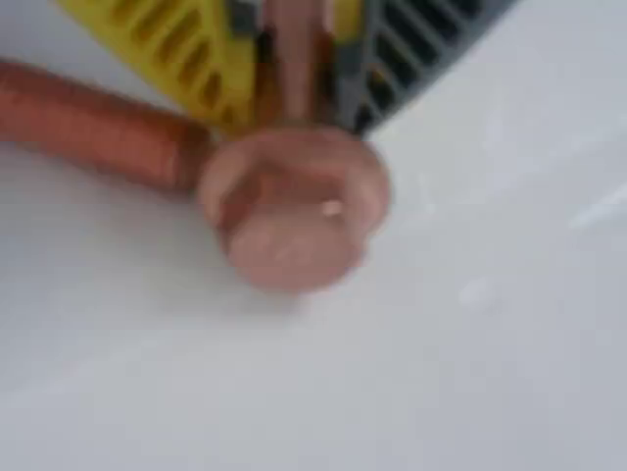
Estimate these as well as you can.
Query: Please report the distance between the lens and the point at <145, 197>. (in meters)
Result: Approximately 0.11m
